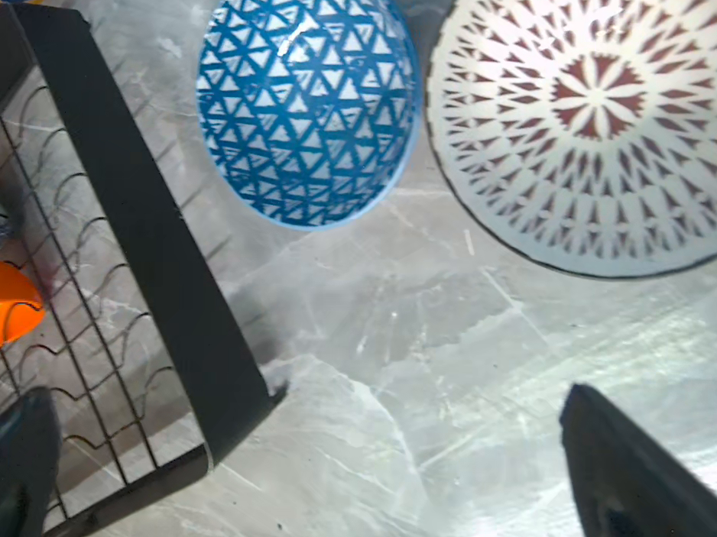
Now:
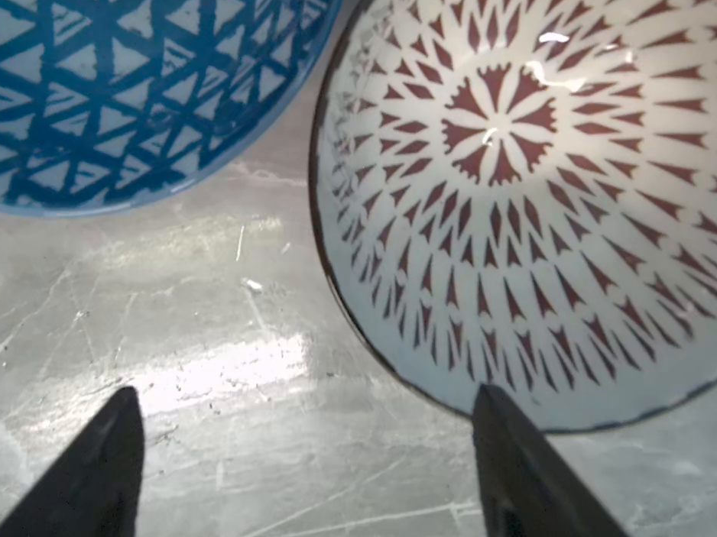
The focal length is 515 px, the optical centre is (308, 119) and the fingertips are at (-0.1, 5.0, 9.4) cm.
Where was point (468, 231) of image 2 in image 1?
[603, 175]
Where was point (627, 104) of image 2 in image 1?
[681, 40]
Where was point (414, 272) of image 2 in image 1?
[563, 211]
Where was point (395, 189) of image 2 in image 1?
[533, 165]
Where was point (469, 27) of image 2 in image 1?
[538, 48]
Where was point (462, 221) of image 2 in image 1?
[597, 170]
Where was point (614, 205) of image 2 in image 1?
[710, 113]
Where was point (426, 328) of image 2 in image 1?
[593, 242]
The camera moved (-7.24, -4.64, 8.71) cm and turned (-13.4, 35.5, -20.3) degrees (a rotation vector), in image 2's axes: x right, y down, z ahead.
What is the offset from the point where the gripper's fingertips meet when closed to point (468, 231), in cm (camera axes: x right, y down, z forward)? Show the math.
In image 1: (603, 175)
Lens distortion: small
Without the rotation = (603, 175) rotated by (13.4, -35.5, 20.3) degrees = (249, 86)
Disparity in x = 249 - 468 = -219 px
Pixels from centre = 249 - 308 = -59 px
Depth = (focal length * move right - pixels from centre * move ahead) / disparity = (515 * (-7.24) - (-59) * 8.71) / (-219) = (-3728.6 - (-513.89)) / (-219) = -3214.71 / (-219) = 14.7 cm
Right of the camera ~ 4.6 cm
Down from the camera ~ 3.0 cm
Offset = (right, down, depth) - fingertips = (4.6, 3.0, 14.7) - (-0.1, 5.0, 9.4) = (4.7, -2.0, 5.3) cm
If I closed now, would that point be between the fingertips? no
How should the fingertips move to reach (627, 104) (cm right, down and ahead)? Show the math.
In image 1: (681, 40)
Lens distortion: small
Without the rotation = (681, 40) rotated by (13.4, -35.5, 20.3) degrees = (344, 2)
Disparity in x = 344 - 627 = -283 px
Pixels from centre = 344 - 308 = 36 px
Depth = (focal length * move right - pixels from centre * move ahead) / disparity = (515 * (-7.24) - 36 * 8.71) / (-283) = (-3728.6 - 313.56) / (-283) = -4042.16 / (-283) = 14.3 cm
Right of the camera = (x - centre x) * depth / focal length = (627 - 308) * 14.3 / 515 = 8.9 cm
Down from the camera = (y - centre y) * depth / focal length = (104 - 119) * 14.3 / 515 = -0.4 cm
Offset = (right, down, depth) - fingertips = (8.9, -0.4, 14.3) - (-0.1, 5.0, 9.4) = (9.0, -5.4, 4.9) cm
If I closed now, would that point be between the fingertips? no
